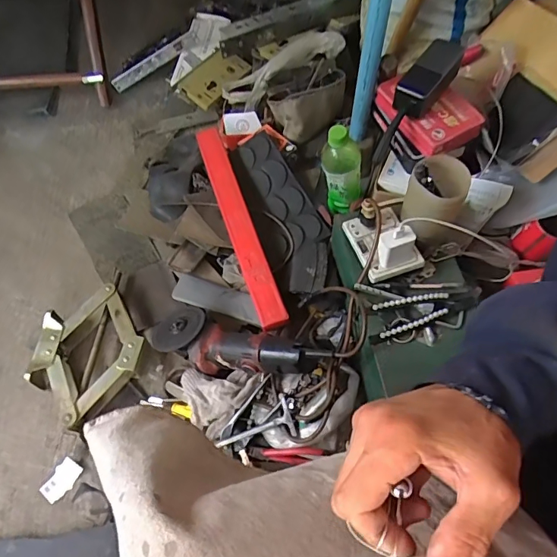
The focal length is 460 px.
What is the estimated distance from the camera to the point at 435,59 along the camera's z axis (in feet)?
2.074

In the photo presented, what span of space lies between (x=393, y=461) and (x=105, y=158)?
0.856 metres

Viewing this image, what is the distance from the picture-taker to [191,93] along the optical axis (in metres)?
0.897

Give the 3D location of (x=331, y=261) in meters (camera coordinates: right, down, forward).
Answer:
(0.090, -0.029, 0.774)

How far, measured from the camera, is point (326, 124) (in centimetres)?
82.2

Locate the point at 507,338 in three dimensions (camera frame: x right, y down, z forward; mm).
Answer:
(151, 40, 304)

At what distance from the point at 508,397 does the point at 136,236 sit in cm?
72.8

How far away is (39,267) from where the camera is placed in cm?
83.7

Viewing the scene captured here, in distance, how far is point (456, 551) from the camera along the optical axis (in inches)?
8.71

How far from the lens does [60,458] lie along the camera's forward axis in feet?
2.261

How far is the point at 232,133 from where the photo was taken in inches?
34.03

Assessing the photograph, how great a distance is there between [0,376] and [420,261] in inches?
26.67

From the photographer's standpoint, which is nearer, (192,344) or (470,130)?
(470,130)

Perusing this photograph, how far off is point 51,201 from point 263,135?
426 mm

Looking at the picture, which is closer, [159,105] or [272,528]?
[272,528]

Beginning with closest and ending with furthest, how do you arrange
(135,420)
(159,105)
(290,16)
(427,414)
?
1. (427,414)
2. (135,420)
3. (290,16)
4. (159,105)

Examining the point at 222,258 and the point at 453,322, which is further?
the point at 222,258

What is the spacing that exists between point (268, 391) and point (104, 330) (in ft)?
0.968

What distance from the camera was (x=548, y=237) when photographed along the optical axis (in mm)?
641

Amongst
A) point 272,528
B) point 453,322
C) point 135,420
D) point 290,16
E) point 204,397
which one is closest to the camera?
point 272,528

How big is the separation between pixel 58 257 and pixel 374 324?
0.586 meters

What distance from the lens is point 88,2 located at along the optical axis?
0.850 m

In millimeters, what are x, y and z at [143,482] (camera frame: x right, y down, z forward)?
(-97, 145, 328)
